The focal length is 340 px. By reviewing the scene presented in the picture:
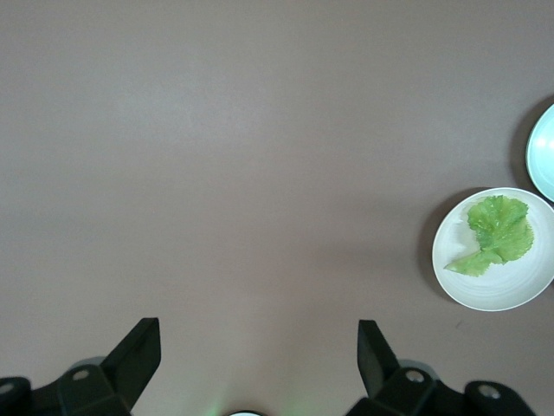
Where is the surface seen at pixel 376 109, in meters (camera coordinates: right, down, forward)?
(0.168, -0.177, 0.579)

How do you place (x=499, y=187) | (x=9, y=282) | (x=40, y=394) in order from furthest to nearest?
1. (x=9, y=282)
2. (x=499, y=187)
3. (x=40, y=394)

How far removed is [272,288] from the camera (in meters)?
0.65

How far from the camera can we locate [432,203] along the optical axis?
0.60 meters

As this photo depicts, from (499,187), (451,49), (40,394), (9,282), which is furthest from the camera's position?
(9,282)

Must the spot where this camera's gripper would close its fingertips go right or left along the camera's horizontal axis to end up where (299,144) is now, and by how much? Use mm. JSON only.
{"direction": "right", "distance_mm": 46}

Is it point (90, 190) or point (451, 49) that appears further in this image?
point (90, 190)

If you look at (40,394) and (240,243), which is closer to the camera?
(40,394)

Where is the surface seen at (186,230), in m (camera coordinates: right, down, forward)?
(-0.176, 0.035, 0.634)

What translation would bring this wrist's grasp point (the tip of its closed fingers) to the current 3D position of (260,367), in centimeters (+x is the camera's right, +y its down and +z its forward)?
(-3.0, 25.4, 51.3)

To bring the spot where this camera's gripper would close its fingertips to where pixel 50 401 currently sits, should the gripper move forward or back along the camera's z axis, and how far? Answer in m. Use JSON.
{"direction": "back", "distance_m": 0.063}

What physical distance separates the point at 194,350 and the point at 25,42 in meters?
0.65

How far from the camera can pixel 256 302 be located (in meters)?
0.65

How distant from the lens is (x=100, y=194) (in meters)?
0.63

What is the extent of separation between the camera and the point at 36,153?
621 millimetres

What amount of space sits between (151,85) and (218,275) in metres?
0.37

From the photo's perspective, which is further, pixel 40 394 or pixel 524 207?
pixel 524 207

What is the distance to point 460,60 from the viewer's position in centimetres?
56.0

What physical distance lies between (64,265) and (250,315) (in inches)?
15.01

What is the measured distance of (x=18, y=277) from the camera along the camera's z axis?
668 mm

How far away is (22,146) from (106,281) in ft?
0.97

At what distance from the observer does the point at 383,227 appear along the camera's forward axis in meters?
0.61

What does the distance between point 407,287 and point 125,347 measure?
59.8 centimetres

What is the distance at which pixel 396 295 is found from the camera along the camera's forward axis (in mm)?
638

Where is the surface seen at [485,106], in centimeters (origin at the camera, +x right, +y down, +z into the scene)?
(35.2, -18.1, 57.0)

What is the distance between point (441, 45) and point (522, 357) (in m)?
0.60

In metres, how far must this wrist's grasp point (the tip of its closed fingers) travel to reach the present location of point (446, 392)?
0.09
